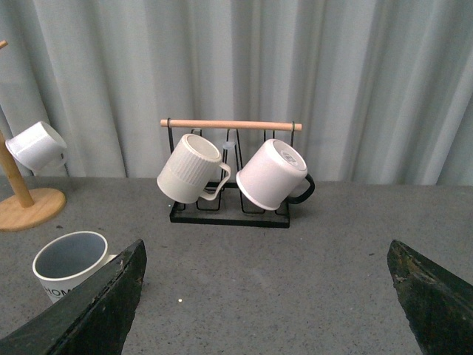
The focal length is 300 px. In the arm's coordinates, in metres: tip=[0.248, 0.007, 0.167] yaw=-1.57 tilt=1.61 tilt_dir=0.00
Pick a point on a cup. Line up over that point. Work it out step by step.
Cup: at (70, 262)
Where the gripper would land: below the image
Error right in the image ~ -0.231 m
Error up in the image ~ 0.208 m
Image right, in the arm's axes = (cos(yaw), sin(yaw)) = (cos(-1.57), sin(-1.57)) = (0.001, -1.000)
Image up, in the arm's axes = (-sin(yaw), cos(yaw)) = (1.000, 0.001)
Move = error right * image right + error up * image up = -0.231 * (0.001, -1.000) + 0.208 * (1.000, 0.001) = (0.208, 0.231) m
New position = tip + move = (0.248, 0.007) + (0.208, 0.231) = (0.456, 0.238) m
Distance to move = sqrt(0.208**2 + 0.231**2) = 0.311 m
Lined up before the move (within 0.02 m)? 0.311 >= 0.02, so no
